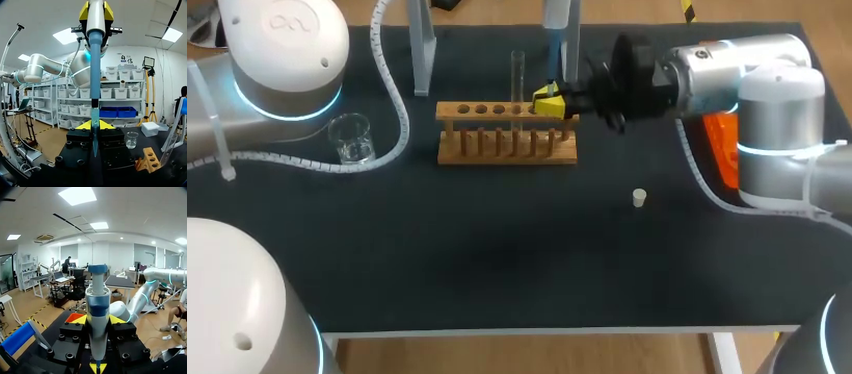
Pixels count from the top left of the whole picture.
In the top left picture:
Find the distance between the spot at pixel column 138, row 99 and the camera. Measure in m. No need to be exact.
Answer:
1.62 m.
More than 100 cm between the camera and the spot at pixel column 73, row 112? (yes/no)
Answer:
Yes.
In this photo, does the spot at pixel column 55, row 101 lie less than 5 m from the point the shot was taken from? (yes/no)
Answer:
Yes.
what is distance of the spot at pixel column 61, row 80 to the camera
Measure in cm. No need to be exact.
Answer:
220 cm.
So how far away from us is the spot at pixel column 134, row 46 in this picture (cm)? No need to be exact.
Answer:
213 cm.
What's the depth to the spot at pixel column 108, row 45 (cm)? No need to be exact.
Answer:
229 cm.
